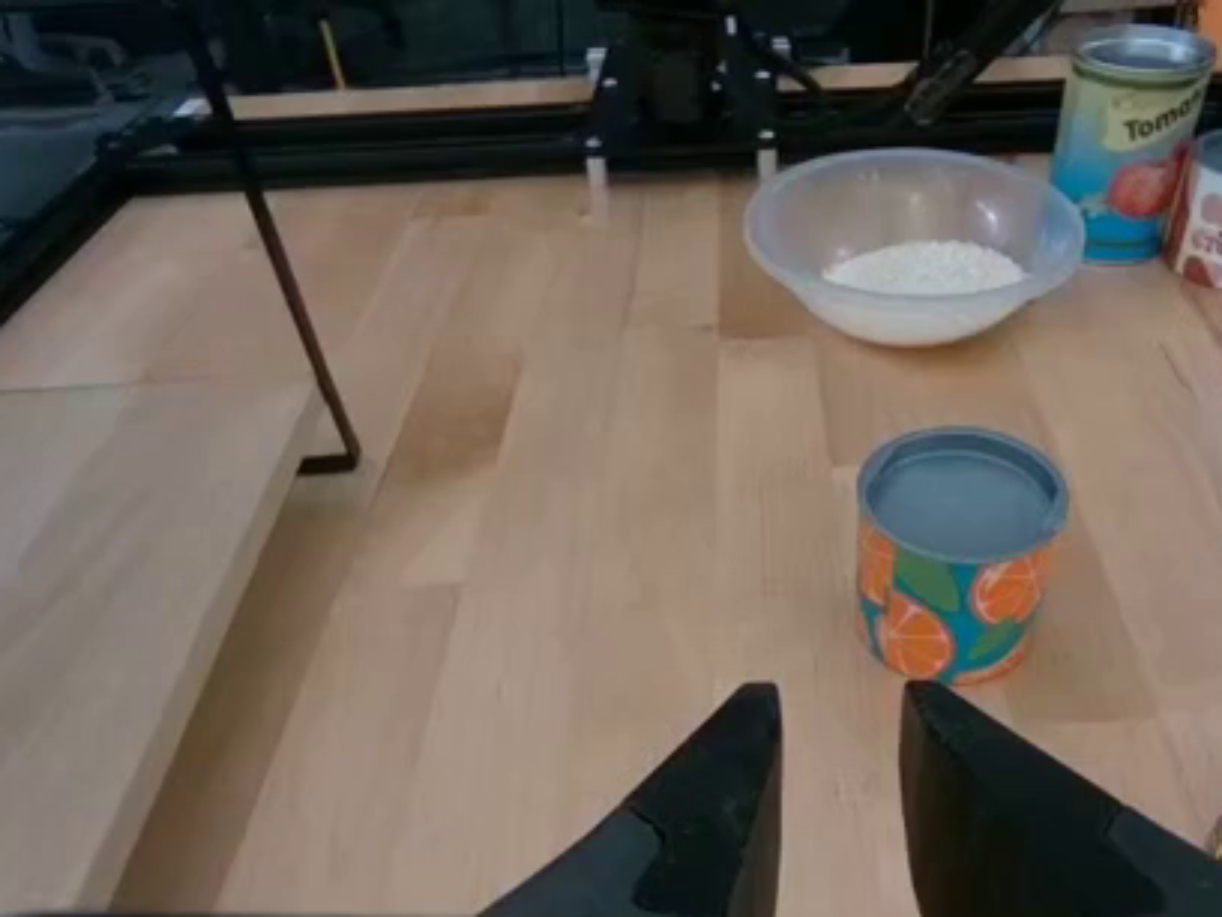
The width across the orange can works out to 5.6 cm.
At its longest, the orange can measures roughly 8.3 cm.
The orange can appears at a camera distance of 29.0 cm.
